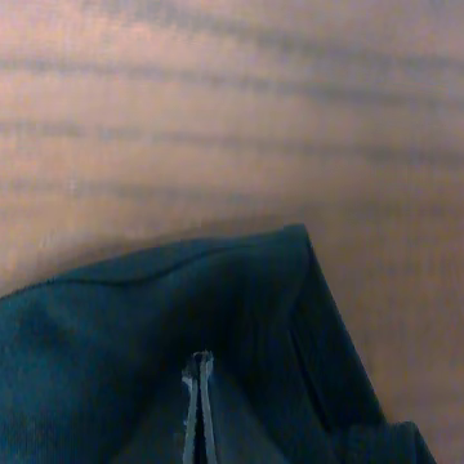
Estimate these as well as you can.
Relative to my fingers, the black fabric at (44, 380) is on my left.
